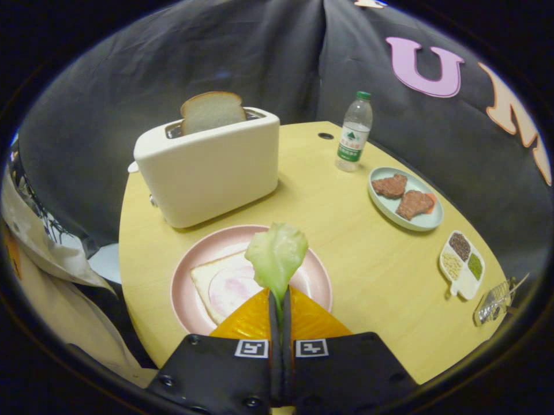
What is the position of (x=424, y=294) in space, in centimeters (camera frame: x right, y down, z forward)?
(24.9, 16.7, 21.2)

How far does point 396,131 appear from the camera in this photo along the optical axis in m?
0.520

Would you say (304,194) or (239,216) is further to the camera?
(304,194)

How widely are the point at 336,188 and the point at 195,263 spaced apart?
318 millimetres

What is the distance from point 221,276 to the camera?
209mm

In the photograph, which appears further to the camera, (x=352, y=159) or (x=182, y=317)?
(x=352, y=159)

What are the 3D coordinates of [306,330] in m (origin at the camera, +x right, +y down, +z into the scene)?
(0.015, 0.072, 0.077)

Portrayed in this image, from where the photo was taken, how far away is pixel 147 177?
0.194 m

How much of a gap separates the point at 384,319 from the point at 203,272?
0.267 metres

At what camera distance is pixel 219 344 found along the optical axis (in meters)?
0.058

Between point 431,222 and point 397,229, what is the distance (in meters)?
0.099

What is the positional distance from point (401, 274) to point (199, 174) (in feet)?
1.174

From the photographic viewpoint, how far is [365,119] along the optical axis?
0.322 metres

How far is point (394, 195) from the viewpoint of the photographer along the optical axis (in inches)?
13.78

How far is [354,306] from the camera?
217 mm

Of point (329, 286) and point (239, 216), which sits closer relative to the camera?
point (329, 286)

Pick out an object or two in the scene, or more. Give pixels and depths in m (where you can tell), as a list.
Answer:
- pink plate (186, 271): 0.210 m
- light blue tray (431, 222): 0.304 m
- small divided dish (461, 266)
- water bottle (354, 134)
- cream toaster (209, 170): 0.237 m

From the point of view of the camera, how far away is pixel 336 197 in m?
0.371
